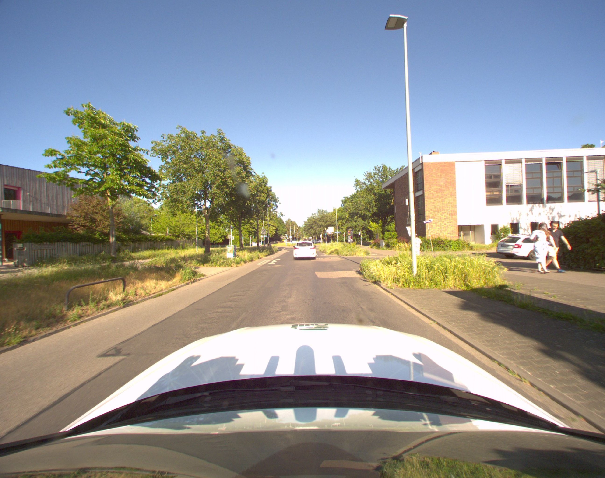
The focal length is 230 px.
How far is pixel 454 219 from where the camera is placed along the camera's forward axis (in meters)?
24.8

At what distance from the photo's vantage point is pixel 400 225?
31.8 m

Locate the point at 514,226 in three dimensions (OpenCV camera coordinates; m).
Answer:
(23.47, -1.25, 25.54)

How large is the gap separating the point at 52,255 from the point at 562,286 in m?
24.7

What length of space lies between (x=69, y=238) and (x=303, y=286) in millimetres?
18839

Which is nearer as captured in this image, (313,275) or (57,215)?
(313,275)

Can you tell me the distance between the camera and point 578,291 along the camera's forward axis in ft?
16.0

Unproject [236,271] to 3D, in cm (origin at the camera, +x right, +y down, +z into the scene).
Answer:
(-374, 179, 1202)

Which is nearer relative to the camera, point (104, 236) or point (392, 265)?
point (392, 265)

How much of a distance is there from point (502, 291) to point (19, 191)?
3150cm

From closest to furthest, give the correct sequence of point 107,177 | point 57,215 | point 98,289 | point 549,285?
point 549,285
point 98,289
point 107,177
point 57,215

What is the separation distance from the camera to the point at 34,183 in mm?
19540

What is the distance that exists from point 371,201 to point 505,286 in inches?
1466

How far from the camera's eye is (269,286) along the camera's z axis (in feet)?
24.1

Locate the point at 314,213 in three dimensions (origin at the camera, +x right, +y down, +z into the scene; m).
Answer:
(2.55, -7.96, 75.91)

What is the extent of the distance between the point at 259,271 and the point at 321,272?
3302mm

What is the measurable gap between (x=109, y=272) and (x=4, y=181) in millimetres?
19293

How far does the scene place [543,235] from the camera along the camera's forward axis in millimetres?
7598

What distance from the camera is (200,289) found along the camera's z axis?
7.59 metres

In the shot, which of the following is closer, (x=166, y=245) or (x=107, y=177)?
(x=107, y=177)

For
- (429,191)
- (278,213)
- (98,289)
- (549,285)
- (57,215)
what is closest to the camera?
(549,285)

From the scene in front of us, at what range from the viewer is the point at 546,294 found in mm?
4847

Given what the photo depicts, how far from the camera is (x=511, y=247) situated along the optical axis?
13.7 meters
